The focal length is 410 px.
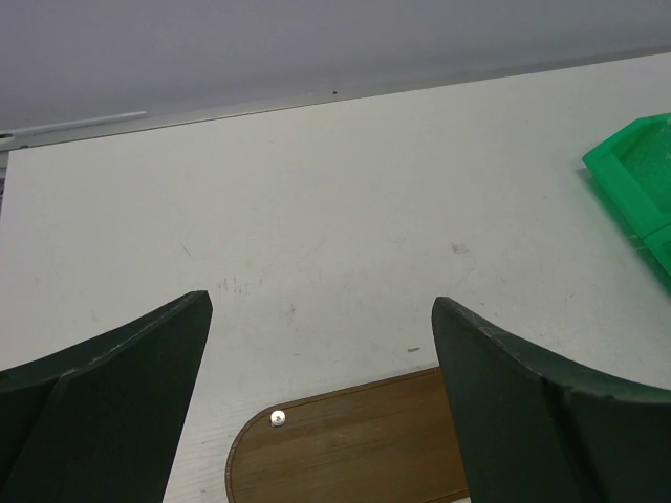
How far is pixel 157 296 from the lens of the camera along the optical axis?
41.1 centimetres

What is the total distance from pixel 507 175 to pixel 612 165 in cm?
11.4

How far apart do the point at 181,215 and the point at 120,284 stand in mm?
99

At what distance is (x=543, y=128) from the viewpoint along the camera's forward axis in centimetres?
55.7

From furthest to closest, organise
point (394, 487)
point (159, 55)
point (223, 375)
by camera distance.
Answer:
point (159, 55) > point (223, 375) > point (394, 487)

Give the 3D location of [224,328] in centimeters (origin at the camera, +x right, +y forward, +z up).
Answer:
(-10.5, 39.8, -7.0)

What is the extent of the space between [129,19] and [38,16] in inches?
3.34

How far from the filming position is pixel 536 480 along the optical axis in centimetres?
7.3

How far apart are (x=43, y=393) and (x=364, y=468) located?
0.30 m

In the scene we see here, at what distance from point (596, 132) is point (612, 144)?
0.10m

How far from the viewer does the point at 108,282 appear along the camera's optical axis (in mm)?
416

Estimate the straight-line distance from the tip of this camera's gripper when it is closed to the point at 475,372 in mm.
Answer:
63

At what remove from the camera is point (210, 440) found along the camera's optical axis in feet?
1.14

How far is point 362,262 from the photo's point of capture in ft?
1.45

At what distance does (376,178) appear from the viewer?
500mm

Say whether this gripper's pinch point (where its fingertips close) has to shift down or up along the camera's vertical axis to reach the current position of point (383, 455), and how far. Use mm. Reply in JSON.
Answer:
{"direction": "down", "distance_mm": 142}

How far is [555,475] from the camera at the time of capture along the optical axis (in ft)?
0.22

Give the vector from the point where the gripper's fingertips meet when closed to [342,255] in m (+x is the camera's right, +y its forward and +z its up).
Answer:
(0.015, 0.295, 0.018)

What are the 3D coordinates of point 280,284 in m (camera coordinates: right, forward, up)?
(-0.054, 0.424, -0.029)

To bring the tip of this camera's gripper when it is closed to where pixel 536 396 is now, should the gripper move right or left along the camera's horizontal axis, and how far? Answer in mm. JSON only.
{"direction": "right", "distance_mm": 41}

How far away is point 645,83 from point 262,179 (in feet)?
1.95

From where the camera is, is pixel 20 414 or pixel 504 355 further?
pixel 504 355

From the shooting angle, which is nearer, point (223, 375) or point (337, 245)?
point (223, 375)

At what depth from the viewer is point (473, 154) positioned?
52.7 centimetres

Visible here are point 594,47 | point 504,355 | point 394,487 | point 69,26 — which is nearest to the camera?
point 504,355

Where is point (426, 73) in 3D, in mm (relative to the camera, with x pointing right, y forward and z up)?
(138, 609, 271)
